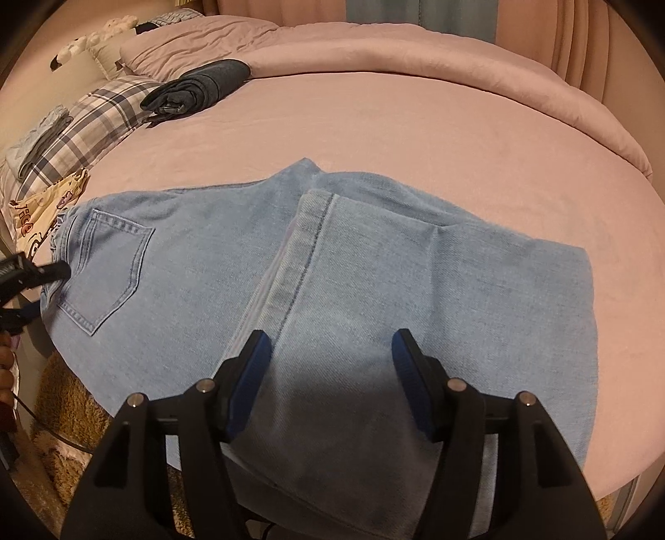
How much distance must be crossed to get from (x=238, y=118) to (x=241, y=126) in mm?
45

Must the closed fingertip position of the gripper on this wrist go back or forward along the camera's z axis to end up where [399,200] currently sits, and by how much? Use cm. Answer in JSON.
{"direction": "forward", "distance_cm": 2.2}

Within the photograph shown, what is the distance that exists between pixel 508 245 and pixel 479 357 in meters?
0.08

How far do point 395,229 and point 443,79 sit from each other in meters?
0.50

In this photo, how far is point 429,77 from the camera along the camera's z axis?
40.1 centimetres

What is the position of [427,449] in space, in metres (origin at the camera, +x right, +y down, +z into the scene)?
(0.041, 0.077, 0.086)

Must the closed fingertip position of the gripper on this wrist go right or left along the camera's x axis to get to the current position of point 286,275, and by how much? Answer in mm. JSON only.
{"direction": "left", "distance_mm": 26}

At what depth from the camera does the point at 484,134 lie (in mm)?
242

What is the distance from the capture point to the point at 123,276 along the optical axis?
0.469 ft

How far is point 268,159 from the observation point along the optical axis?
0.733 ft

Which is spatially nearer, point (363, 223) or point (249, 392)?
point (249, 392)

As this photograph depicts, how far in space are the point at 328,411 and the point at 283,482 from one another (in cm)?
4.1

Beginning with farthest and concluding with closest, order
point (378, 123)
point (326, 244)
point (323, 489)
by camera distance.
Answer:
point (378, 123), point (326, 244), point (323, 489)

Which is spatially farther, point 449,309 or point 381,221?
point 381,221

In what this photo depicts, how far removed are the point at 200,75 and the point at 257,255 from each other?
497mm

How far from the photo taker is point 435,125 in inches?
9.92

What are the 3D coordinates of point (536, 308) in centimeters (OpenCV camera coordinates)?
(11.2, 2.0, 10.7)

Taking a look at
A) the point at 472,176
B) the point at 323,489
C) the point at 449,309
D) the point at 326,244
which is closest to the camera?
the point at 323,489

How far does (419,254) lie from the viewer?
12.9 centimetres

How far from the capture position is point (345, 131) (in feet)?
0.81

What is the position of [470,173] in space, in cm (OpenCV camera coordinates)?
(12.2, -8.8, 19.3)

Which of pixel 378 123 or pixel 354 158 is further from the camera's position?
pixel 378 123

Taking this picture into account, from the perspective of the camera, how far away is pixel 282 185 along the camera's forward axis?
0.17 m

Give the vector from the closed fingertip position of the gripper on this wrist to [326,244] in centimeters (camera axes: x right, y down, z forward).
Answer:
(-0.5, -5.1, 0.7)

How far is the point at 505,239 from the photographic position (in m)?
0.13

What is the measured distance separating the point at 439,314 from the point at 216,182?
0.702ft

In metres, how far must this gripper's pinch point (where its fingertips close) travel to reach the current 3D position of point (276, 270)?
0.05
